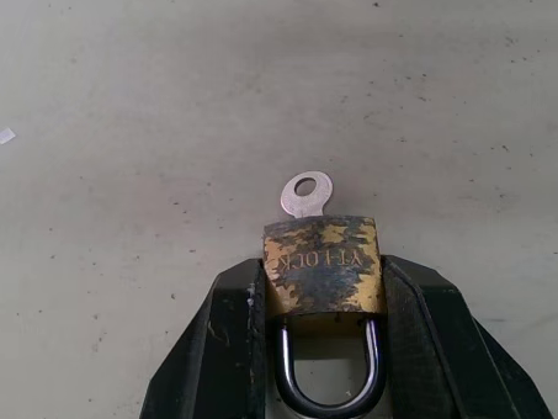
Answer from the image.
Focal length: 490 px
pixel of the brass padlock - (322,264)
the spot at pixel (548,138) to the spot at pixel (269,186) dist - 7.3 centimeters.
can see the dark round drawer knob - No.
